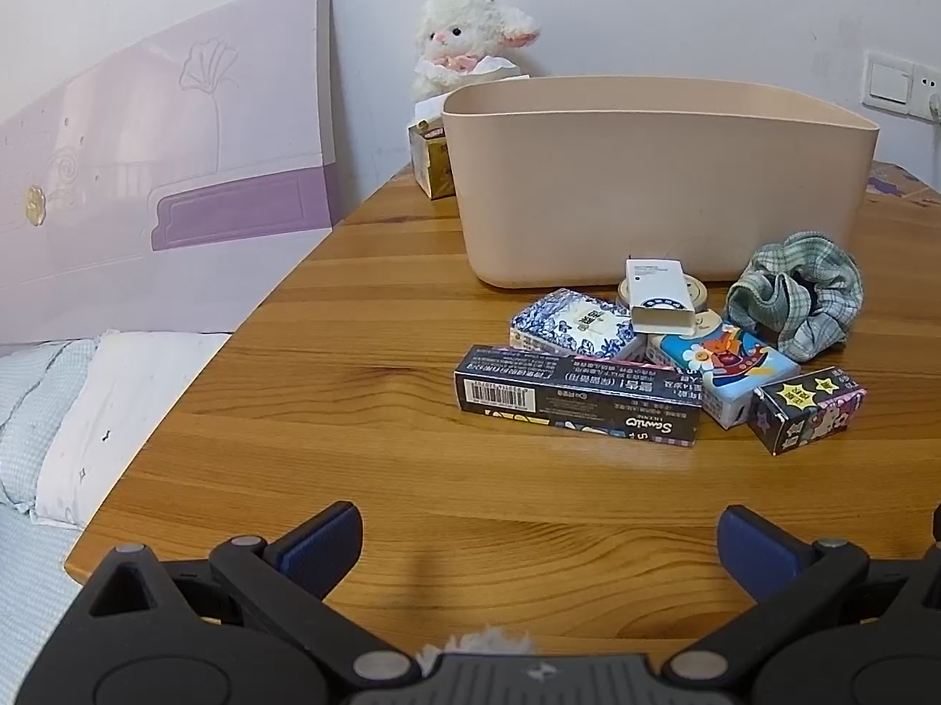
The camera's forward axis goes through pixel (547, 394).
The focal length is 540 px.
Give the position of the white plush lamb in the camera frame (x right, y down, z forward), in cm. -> -8.7, -40.5, 55.8
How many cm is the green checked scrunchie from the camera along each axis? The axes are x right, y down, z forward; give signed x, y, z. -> 13.9, -4.6, 26.6
